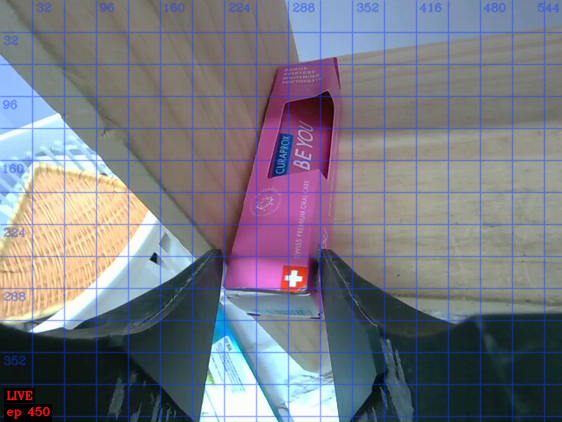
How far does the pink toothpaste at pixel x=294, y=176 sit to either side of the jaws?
0.5 inches right
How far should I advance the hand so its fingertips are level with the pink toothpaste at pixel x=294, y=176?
approx. 1.5 inches
